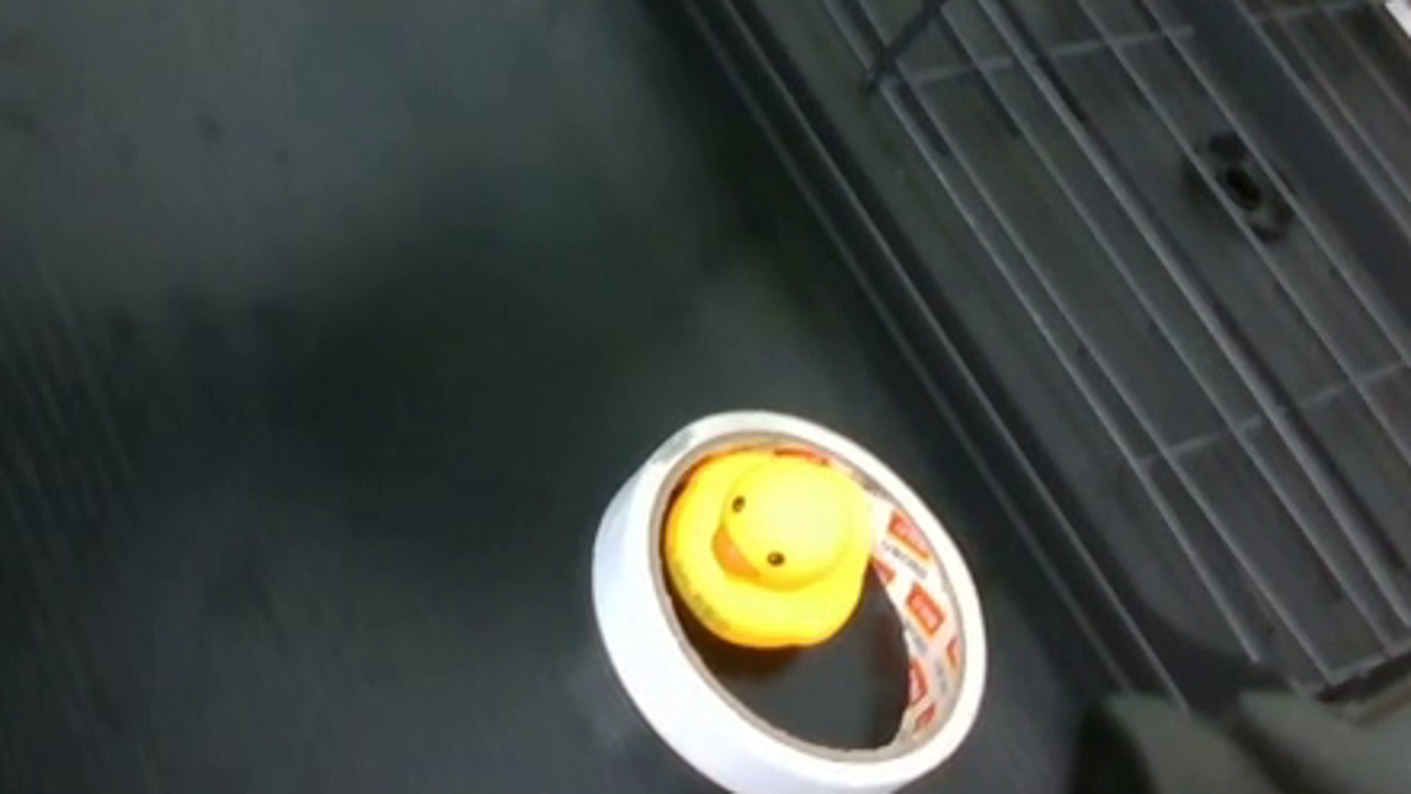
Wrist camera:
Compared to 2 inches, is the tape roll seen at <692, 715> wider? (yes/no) Yes
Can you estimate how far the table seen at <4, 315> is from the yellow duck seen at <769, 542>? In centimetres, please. 18 centimetres
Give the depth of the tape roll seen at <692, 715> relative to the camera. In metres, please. 0.43 metres
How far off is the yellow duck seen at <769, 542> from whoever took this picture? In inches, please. 17 inches
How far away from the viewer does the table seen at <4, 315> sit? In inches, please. 17 inches
